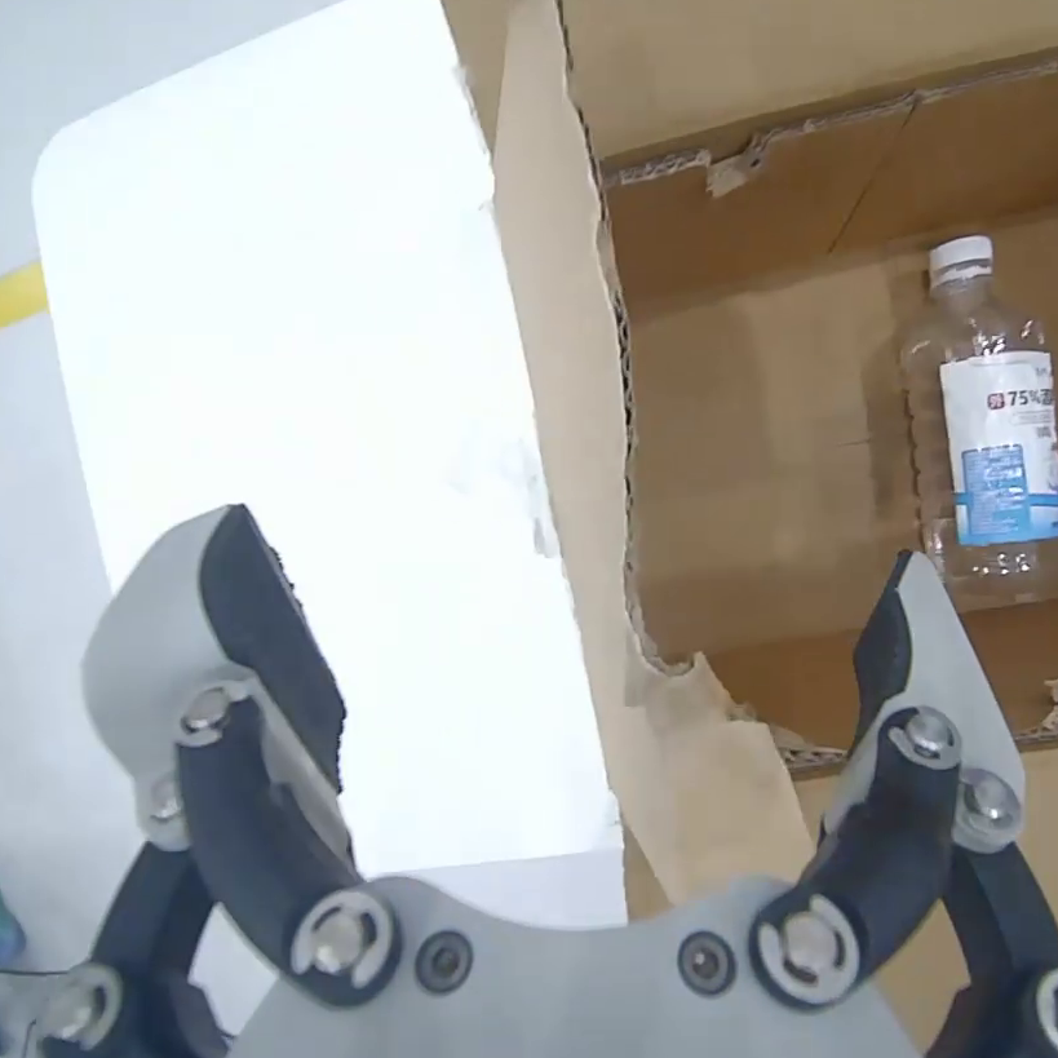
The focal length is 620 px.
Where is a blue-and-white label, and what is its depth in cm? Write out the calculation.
Position in the image: (997, 399)
Opposite edges: (993, 354), (1014, 542)
Size in the image = √((1014 - 993)² + (542 - 354)²) = 189 px
Physical size ≈ 9.2 cm
Depth = focal length · physical size / size in the image = 620 · 9.2 / 189 = 30.2 cm
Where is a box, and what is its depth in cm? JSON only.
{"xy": [802, 63], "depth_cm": 20.2}
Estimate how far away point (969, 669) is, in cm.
9.7
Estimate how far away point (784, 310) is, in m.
0.362
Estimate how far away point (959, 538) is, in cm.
30.4
